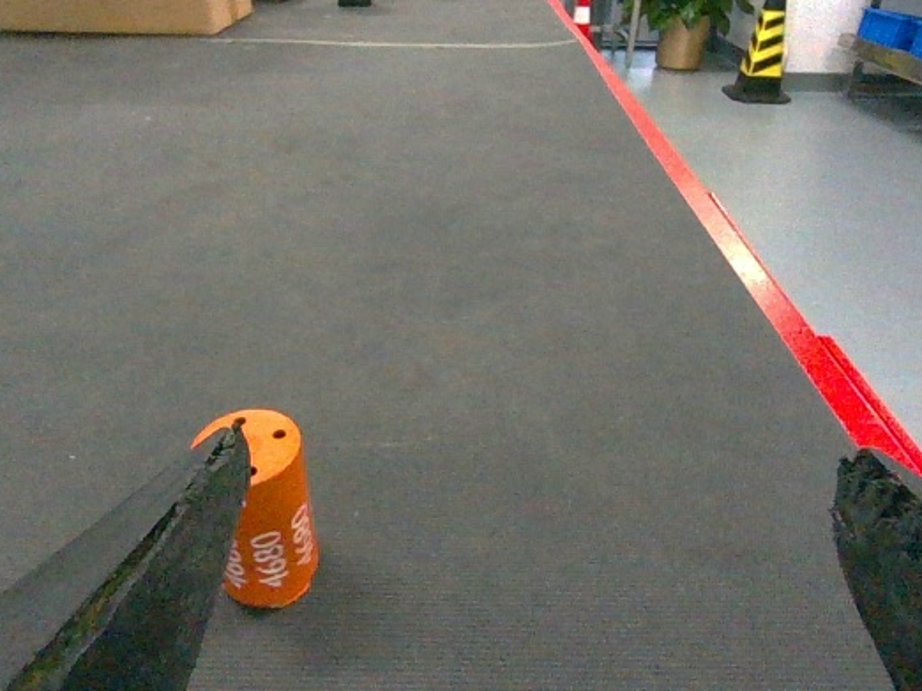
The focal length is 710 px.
left or right from the gripper to the orange cap: left
Cam-frame end effector up/down to face the orange cap: down
the orange cap z distance from camera (centimetres): 29.8
